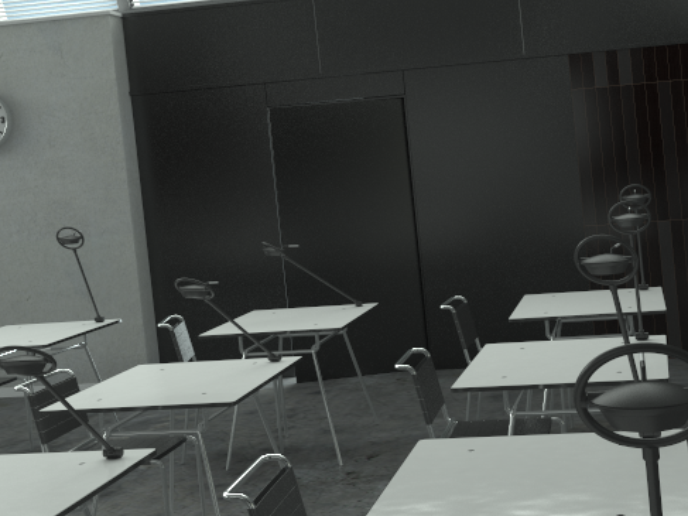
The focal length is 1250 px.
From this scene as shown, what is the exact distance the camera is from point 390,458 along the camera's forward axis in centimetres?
597

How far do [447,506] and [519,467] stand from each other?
34 cm

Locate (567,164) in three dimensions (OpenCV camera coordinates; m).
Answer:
(1.43, -0.60, 7.94)

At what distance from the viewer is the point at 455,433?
14.9ft

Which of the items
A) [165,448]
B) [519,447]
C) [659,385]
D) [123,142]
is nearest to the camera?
[659,385]

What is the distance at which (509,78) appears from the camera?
26.2 feet

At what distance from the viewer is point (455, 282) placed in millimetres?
8177

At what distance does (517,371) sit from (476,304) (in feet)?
12.8

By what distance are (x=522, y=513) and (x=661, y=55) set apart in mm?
5649

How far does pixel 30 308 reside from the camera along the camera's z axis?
8.64m

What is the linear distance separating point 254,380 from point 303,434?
2171 mm

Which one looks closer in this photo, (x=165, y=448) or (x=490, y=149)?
(x=165, y=448)

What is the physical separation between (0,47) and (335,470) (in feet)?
13.9

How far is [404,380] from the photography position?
799cm

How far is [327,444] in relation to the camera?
640cm

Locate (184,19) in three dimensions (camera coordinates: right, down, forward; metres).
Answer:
(-1.07, -1.60, 8.40)

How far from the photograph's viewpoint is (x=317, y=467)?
5.94 metres

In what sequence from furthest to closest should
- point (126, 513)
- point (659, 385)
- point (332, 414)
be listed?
point (332, 414), point (126, 513), point (659, 385)

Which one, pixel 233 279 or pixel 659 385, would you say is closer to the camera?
pixel 659 385

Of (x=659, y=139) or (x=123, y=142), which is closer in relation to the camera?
(x=659, y=139)

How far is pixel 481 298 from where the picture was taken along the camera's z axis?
816cm

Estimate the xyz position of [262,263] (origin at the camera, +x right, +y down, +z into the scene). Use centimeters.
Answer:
(-55, 4, 846)

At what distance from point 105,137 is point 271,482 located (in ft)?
18.6
